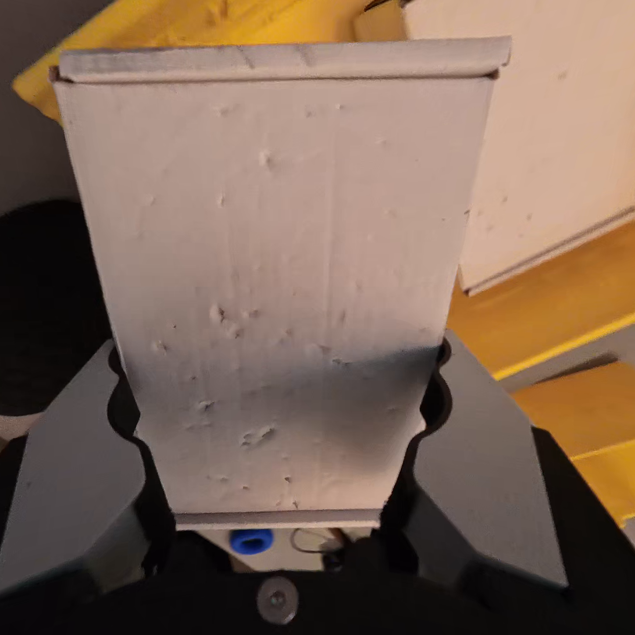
### Is it the case that the surface at 310,13 lies farther from the camera than the white mailer box located at 272,280? True or false?
True

### The surface at 310,13 to the yellow bin located at 545,311, how far in inches? Digits only.
8.3

### Need depth of the surface at 192,133 from the camera. In inches, please. Digits only.
3.5

### What's the as-the-crow-flies distance from the surface at 187,481 to the white mailer box located at 272,280 in inches? Digits only.
3.4

### what is distance of the surface at 377,304 to the camera
In inches, please. Digits only.
4.4

